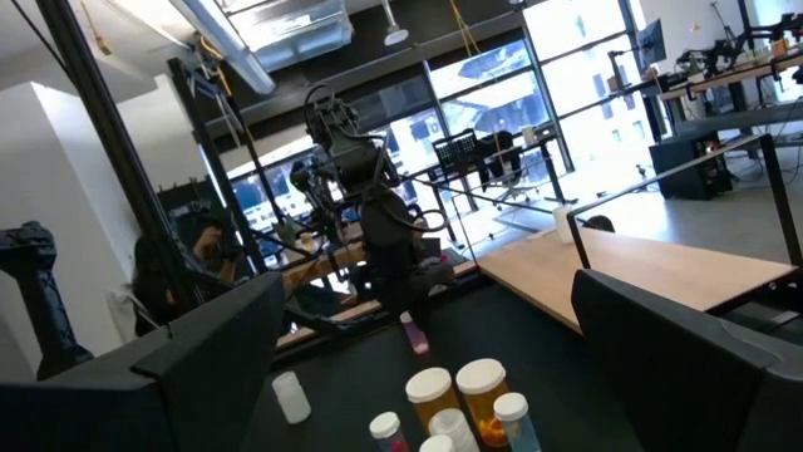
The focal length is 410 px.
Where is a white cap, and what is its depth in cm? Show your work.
Pixel: (481, 376)
Edges: (458, 387), (502, 365)
Apparent size = sqrt((502 - 458)**2 + (387 - 365)**2) = 49 px
True size ~ 4.4 cm
Distance from the camera = focal length * true size / apparent size = 410 * 4.4 / 49 = 36.8 cm
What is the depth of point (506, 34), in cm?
381.2
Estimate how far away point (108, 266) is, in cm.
336.7
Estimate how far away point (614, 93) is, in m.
3.54
